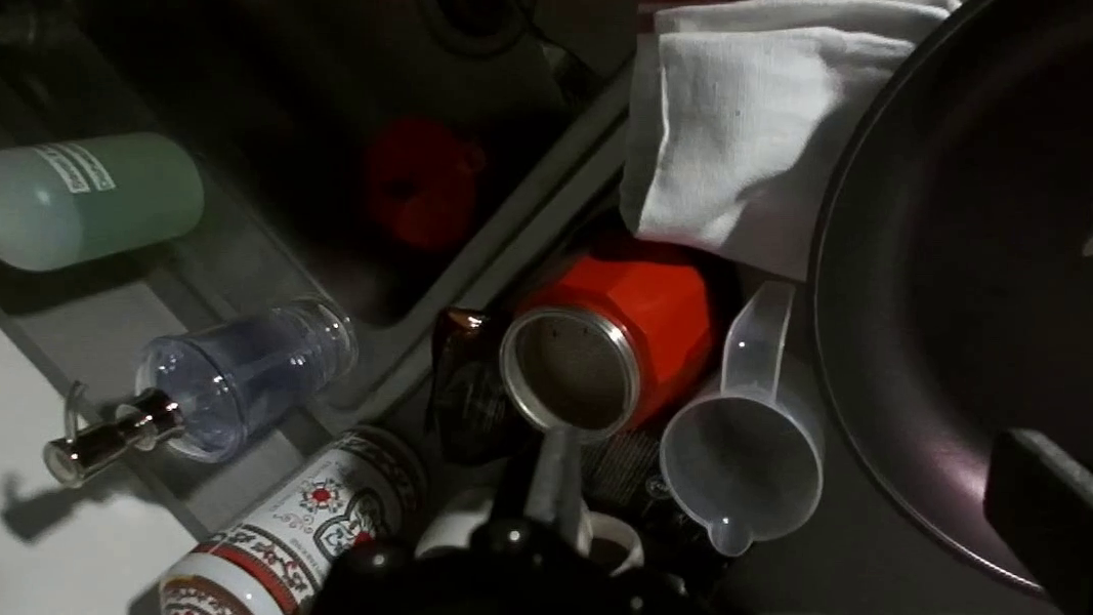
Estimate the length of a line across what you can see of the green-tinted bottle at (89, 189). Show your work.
Physical span: about 8.0 cm
Endpoints: (83, 139), (98, 258)
Apparent span = sqrt((98 - 83)^2 + (258 - 139)^2) = 120 px
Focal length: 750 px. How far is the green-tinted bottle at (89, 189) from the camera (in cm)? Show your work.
Depth = focal length * physical span / apparent span = 750 * 8.0 / 120 = 50.0 cm
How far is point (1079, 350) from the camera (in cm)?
36.5
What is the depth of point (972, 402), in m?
0.393
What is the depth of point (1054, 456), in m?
0.146
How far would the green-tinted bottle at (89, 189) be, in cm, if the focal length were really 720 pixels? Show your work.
Depth = focal length * physical span / apparent span = 720 * 8.0 / 120 = 48.0 cm
